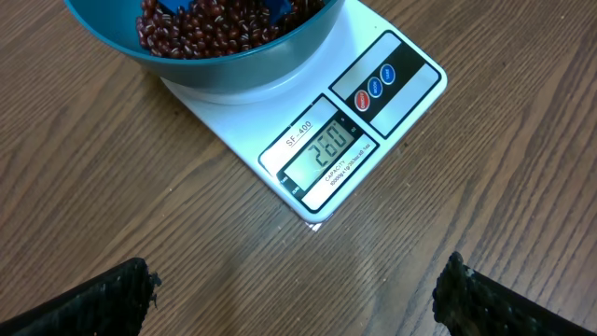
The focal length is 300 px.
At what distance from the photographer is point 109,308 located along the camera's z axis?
0.08 m

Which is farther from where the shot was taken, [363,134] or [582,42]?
[582,42]

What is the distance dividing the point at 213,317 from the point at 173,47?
18.0 centimetres

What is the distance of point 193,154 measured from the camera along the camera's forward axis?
0.769ft

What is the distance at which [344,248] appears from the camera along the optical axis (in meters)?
0.21

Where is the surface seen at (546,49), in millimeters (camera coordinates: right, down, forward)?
(199, -96, 242)

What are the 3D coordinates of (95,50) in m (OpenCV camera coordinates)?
(-0.179, -0.104, 0.263)

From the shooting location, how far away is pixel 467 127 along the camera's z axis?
22.9cm

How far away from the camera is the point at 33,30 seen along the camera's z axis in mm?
273

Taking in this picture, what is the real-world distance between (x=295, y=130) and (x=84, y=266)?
0.18m

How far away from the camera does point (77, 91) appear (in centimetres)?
25.4

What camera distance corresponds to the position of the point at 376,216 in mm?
216

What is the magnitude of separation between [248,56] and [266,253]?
0.13 m

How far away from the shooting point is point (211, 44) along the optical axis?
191mm

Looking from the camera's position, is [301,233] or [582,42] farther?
[582,42]

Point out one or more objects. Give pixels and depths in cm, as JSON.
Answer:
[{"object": "scale", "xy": [243, 122], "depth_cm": 21.6}]

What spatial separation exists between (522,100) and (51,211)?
372 millimetres
